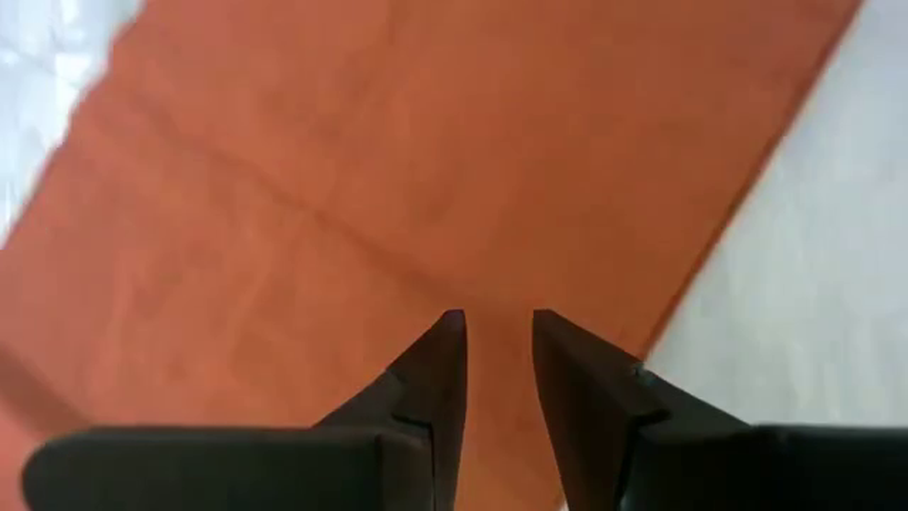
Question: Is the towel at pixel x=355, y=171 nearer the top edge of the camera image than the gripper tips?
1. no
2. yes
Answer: 2

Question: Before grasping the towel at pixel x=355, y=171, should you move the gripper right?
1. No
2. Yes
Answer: 1

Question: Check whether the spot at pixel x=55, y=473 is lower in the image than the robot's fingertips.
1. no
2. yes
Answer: 2

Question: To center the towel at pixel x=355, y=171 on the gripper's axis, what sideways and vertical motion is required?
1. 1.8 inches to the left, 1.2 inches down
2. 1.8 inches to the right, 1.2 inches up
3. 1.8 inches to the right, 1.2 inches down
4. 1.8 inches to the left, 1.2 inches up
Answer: 4

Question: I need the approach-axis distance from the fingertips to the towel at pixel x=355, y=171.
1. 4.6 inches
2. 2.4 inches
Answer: 2

